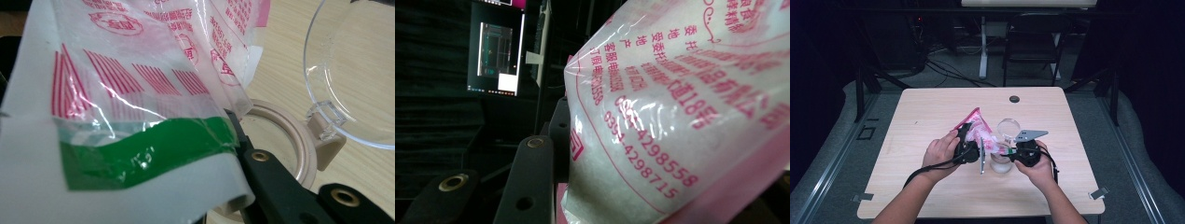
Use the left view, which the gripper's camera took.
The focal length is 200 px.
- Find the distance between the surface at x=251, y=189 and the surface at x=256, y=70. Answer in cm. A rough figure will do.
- ~26cm
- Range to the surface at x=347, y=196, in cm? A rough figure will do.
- ~6cm
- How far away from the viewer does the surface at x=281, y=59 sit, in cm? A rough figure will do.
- ~31cm
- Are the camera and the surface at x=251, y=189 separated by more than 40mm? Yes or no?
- yes
